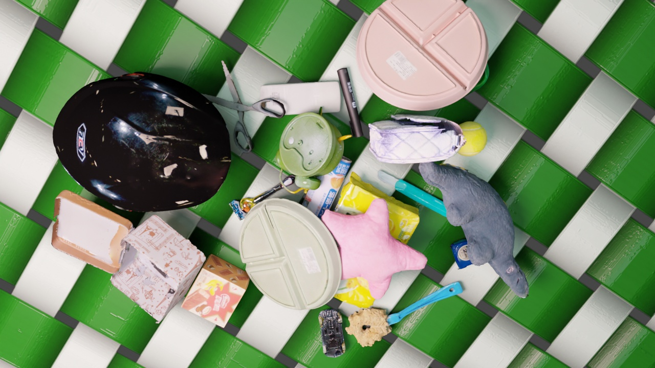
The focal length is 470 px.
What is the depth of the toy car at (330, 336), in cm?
97.9
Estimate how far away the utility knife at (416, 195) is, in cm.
92.9
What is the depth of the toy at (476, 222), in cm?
88.4
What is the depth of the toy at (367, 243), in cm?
85.0
